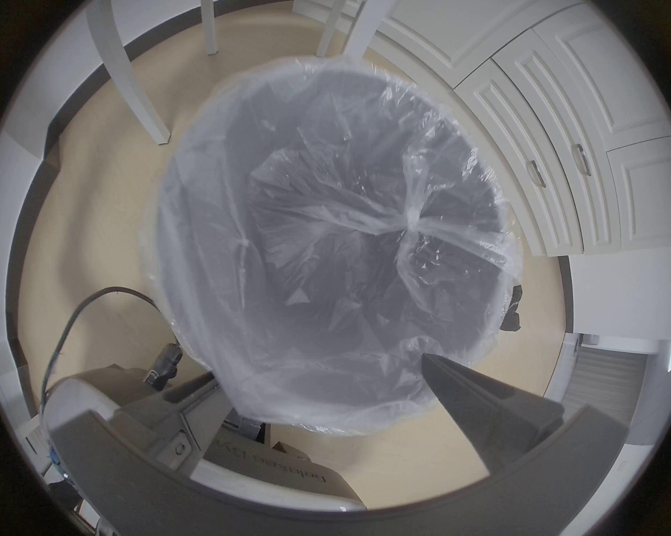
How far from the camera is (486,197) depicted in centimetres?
12.3

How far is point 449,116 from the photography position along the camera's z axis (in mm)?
103

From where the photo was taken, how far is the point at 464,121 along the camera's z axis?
1.457ft

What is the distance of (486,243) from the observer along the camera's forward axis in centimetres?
12.0
